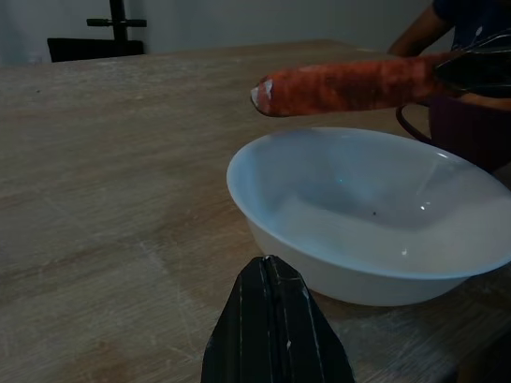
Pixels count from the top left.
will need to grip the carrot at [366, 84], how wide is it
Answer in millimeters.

approximately 27 mm

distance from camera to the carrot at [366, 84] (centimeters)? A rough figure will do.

approximately 21 cm

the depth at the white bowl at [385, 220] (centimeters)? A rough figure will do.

approximately 26 cm

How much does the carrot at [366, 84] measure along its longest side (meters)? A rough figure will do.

approximately 0.11 m

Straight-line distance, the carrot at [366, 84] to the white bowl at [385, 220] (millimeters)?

approximately 94 mm

